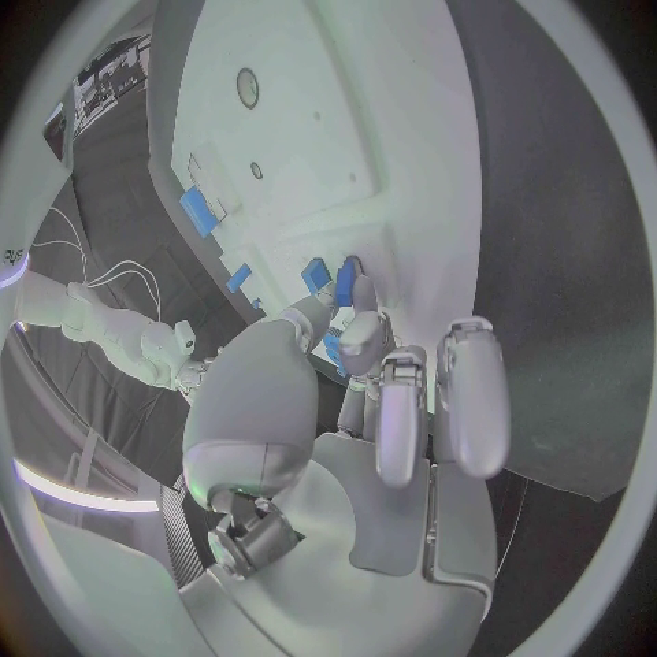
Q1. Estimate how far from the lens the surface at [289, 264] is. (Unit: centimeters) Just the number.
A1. 19.3

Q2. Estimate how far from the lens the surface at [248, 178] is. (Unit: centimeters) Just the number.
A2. 13.0

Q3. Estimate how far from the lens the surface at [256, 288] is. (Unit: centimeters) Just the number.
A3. 28.1

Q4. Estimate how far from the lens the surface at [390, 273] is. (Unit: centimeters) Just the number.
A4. 11.3

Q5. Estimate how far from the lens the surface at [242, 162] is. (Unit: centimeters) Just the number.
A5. 12.0

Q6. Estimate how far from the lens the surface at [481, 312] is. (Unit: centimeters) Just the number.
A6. 9.4

